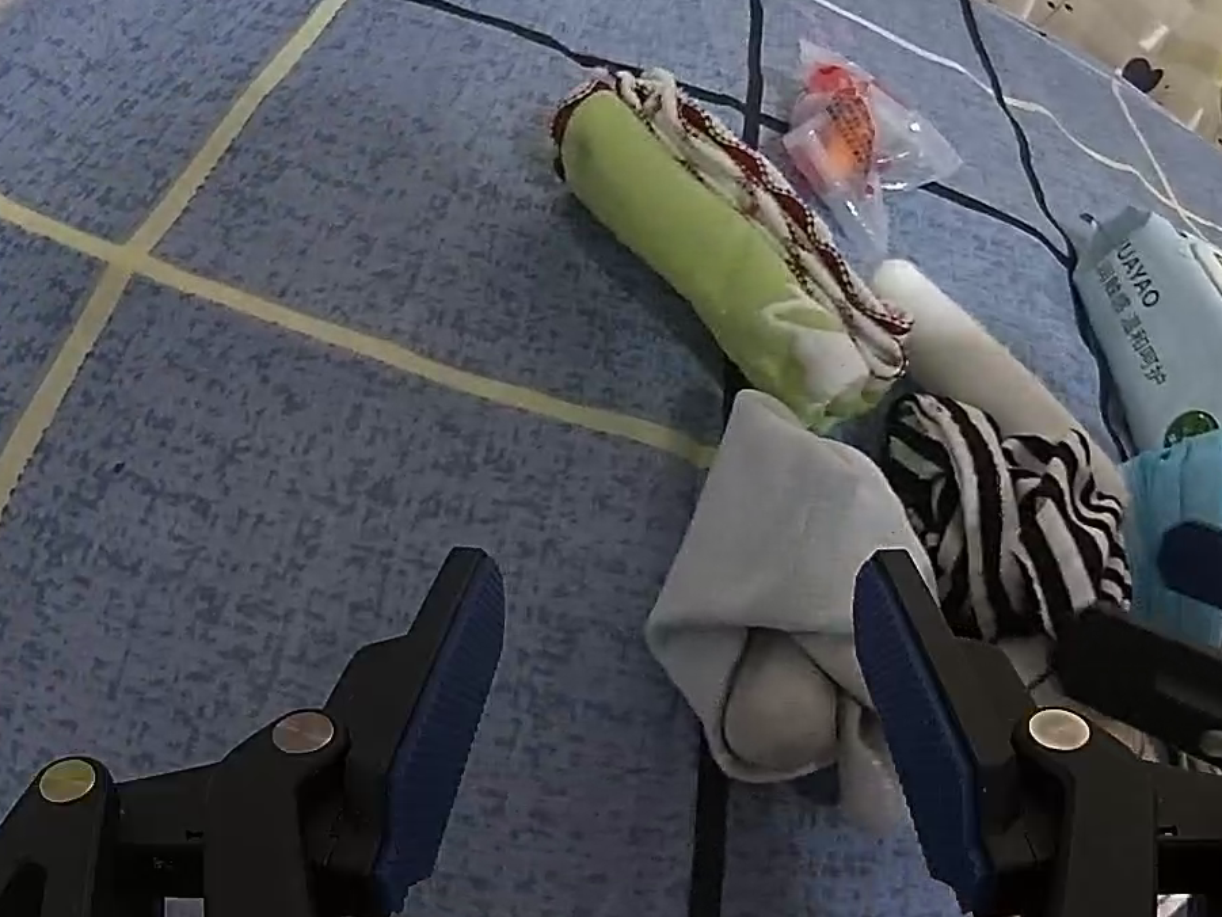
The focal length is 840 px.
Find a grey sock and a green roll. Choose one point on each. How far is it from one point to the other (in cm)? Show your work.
Grey sock: pixel (787, 601), depth: about 15.1 cm
Green roll: pixel (719, 248), depth: about 20.3 cm
Gap across the image: about 7.3 cm
Depth gap = 20.3 - 15.1 = 5.2 cm
Distance = sqrt(gap across the image^2 + depth gap^2) = sqrt(7.3^2 + 5.2^2) = 9.0 cm
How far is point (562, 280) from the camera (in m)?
0.227
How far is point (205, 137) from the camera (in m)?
0.208
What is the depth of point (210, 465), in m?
0.158
